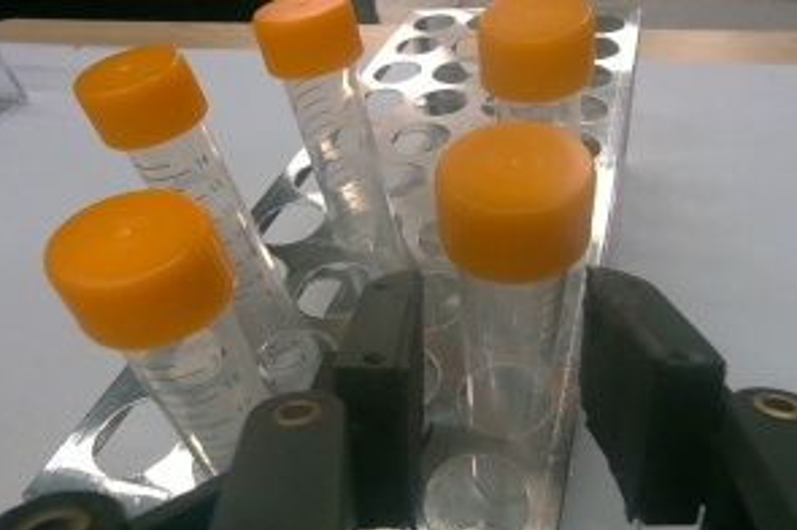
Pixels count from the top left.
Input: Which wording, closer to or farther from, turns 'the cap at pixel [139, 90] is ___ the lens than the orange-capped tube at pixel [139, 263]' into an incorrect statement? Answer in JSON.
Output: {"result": "closer to"}
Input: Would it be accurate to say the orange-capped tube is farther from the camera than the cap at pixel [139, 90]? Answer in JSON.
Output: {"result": "no"}
